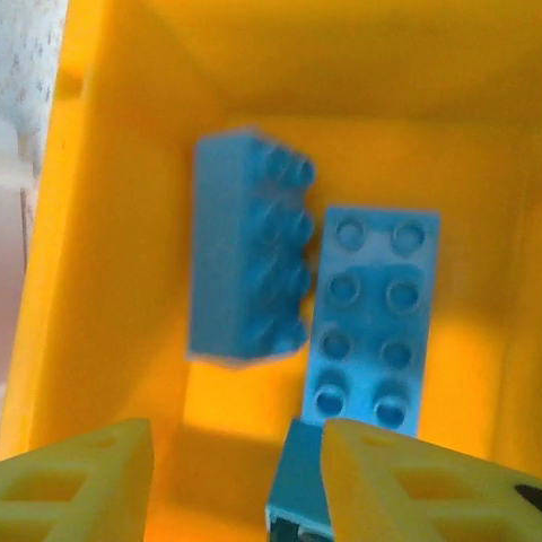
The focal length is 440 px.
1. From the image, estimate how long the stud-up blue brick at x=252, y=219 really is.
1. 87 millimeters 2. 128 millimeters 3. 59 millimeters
3.
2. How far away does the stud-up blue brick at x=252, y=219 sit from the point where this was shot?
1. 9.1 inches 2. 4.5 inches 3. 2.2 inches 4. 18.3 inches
2.
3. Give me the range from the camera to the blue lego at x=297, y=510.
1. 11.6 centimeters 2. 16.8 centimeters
1.
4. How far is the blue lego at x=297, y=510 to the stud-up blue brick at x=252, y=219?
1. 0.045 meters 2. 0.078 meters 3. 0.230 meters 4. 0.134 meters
2.
